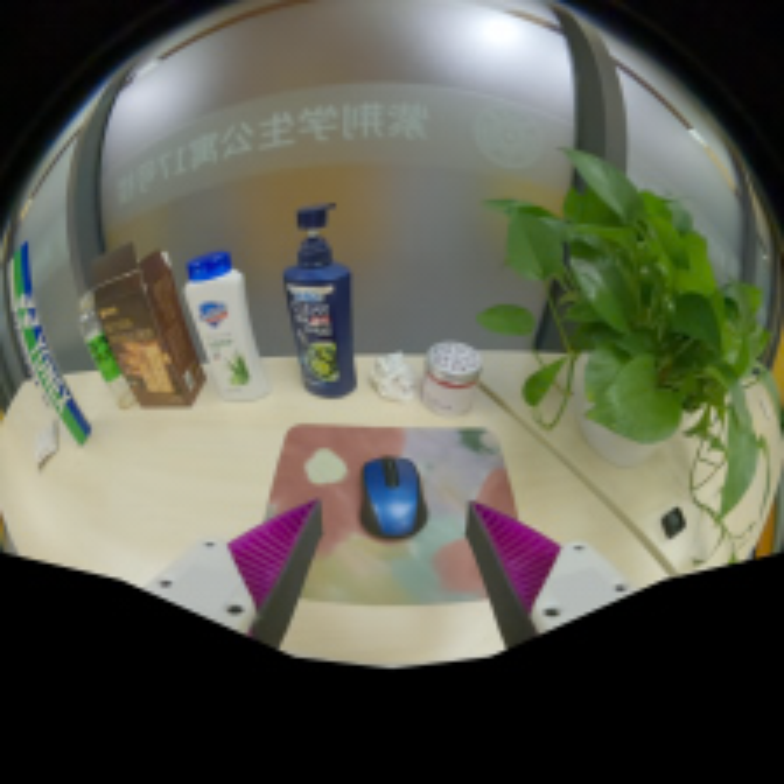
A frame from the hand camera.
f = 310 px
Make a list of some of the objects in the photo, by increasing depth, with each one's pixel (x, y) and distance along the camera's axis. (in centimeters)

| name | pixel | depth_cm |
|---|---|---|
| blue computer mouse | [393, 505] | 25.6 |
| white bottle | [215, 292] | 28.5 |
| dark blue pump bottle | [316, 292] | 30.2 |
| colorful mouse pad | [460, 467] | 32.7 |
| round white jar | [449, 369] | 34.9 |
| crumpled white tissue | [390, 376] | 40.0 |

